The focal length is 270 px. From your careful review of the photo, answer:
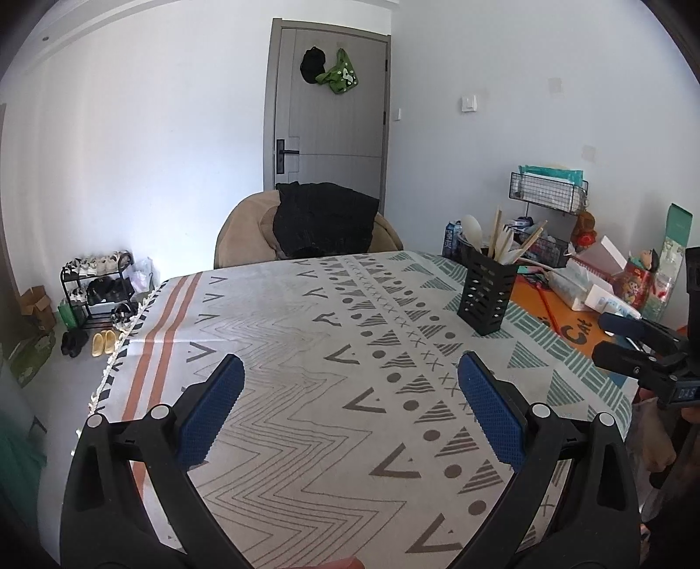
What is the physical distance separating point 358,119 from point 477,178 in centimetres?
101.4

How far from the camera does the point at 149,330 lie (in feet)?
1.107

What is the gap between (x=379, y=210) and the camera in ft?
6.585

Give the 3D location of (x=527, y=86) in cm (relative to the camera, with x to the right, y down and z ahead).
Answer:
(71.0, -77.5, 68.6)

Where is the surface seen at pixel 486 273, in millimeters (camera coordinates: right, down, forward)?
(208, -10, 375)

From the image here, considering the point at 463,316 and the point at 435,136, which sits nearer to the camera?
the point at 463,316

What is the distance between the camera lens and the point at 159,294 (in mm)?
453

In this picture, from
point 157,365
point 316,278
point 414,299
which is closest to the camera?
point 157,365

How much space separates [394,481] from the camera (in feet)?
0.615

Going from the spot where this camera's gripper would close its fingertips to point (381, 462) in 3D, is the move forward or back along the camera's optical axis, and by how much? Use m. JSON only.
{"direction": "forward", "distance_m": 0.075}

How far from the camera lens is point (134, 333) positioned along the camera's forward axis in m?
0.325

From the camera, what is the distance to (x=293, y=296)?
0.476 meters

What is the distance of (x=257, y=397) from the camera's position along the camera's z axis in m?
0.270

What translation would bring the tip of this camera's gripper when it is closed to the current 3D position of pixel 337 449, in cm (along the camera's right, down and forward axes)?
(-1.2, 12.5, 8.8)

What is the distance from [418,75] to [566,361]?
1723 mm

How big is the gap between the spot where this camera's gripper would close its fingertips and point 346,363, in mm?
215

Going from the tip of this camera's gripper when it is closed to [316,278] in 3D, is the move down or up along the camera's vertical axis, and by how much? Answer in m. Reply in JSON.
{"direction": "up", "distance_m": 0.040}

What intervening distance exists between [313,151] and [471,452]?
1.822 m

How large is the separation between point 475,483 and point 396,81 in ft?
6.858

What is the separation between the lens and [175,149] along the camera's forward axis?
1.314m

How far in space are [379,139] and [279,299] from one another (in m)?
1.728

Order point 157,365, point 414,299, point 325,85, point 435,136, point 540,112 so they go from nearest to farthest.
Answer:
point 157,365
point 414,299
point 540,112
point 435,136
point 325,85

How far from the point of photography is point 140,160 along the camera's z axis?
1232mm

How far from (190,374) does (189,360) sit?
0.027m

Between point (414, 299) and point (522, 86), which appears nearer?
point (414, 299)

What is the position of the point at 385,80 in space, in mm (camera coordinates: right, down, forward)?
(259, -1472, 1578)

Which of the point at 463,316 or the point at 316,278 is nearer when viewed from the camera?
the point at 463,316
